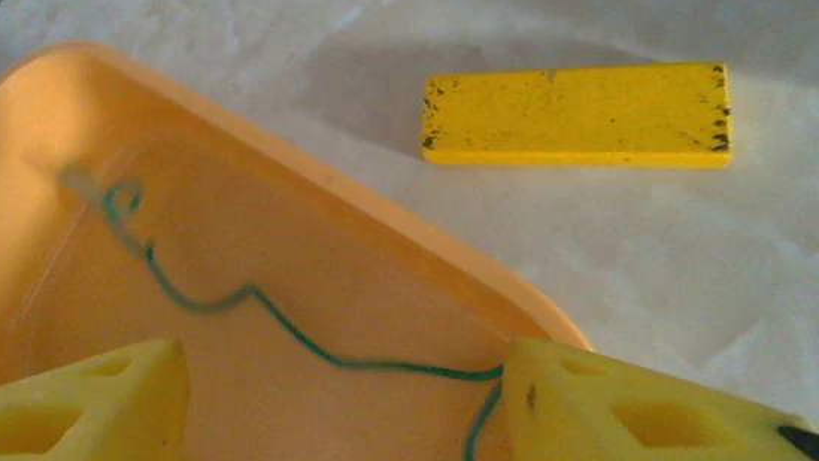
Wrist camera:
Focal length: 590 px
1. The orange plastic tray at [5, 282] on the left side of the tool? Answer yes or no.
yes
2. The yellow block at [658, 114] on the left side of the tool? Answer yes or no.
no
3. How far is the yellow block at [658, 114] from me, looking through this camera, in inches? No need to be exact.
7
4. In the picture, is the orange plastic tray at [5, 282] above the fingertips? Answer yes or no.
yes
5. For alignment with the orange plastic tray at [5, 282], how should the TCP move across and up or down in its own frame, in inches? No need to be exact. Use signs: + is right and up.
(-6, -3)
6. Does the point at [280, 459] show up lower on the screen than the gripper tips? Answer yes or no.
yes
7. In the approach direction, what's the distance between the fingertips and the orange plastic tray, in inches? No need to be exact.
5
